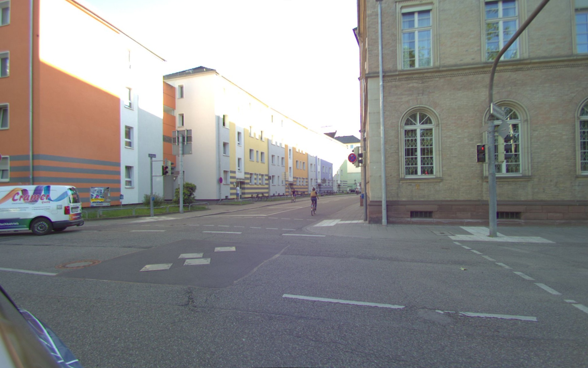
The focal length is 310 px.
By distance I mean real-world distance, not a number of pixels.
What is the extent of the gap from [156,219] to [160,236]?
8296mm

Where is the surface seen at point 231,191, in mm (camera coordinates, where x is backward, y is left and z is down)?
(-31345, 5911, 827)

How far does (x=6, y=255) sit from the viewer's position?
23.8ft

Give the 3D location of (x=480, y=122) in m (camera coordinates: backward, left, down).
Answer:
(-11.56, -7.25, -2.21)

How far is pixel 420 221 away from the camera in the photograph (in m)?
11.9

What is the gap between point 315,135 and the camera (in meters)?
60.4

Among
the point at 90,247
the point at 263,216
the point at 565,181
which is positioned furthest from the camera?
the point at 263,216

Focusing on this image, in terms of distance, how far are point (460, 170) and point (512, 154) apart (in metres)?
2.34

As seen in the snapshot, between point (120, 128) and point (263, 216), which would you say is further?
point (120, 128)

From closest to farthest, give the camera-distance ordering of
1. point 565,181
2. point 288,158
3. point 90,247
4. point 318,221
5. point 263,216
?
point 90,247
point 565,181
point 318,221
point 263,216
point 288,158

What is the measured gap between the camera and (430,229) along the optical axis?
11.2 meters

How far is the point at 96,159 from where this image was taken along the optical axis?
19.1m

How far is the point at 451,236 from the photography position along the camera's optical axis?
9589 mm

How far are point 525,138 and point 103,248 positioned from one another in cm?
1440

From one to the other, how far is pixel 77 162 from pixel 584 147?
23900 mm

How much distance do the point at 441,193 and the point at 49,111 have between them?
19.6 metres

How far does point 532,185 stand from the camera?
11142 mm

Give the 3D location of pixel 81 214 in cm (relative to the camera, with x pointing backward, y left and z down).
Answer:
(-1157, 789, 115)

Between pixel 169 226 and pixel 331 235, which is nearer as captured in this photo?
pixel 331 235

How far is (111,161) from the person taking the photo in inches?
799

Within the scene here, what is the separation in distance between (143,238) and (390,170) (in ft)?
30.8

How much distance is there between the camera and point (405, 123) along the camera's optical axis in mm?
12438

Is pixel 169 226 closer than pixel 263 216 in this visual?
Yes
